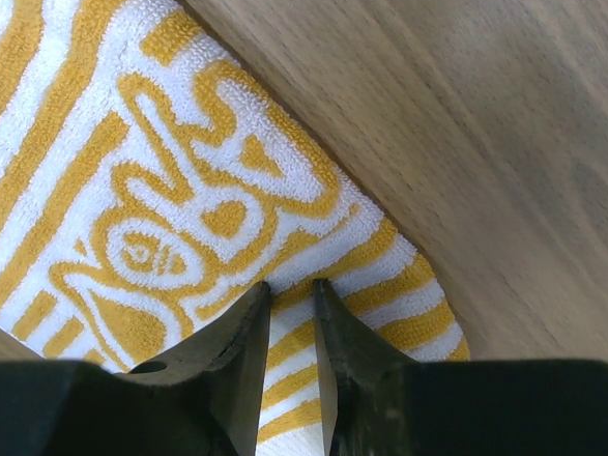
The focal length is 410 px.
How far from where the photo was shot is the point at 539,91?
109 millimetres

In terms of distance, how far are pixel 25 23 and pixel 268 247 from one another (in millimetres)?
95

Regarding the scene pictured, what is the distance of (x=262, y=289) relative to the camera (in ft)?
0.44

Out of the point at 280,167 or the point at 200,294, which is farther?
the point at 200,294

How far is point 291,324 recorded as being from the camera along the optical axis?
15.0 cm

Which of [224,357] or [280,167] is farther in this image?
[280,167]

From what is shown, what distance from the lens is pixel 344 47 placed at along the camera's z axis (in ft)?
0.37

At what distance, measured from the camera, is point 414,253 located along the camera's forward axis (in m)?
0.13

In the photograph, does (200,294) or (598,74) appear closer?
(598,74)

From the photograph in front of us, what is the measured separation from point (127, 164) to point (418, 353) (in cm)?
11.8

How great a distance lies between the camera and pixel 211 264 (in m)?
0.14

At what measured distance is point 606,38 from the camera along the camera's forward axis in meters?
0.10

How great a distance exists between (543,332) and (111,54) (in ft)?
0.55

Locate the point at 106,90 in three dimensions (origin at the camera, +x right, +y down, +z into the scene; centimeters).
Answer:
(-5.8, -4.0, 12.0)

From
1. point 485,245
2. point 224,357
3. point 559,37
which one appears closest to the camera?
point 224,357

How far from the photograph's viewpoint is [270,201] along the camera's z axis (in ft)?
0.42

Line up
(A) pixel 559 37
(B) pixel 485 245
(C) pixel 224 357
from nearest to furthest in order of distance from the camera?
(C) pixel 224 357 < (A) pixel 559 37 < (B) pixel 485 245

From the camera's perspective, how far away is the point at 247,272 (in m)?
0.14

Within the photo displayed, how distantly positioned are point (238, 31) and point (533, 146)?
0.295ft

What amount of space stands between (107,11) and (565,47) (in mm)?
120

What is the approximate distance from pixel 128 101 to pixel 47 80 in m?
0.03

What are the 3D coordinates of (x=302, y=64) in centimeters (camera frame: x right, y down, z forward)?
(0.0, -4.6, 11.7)

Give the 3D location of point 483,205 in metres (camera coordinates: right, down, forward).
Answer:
(0.056, -0.007, 0.127)
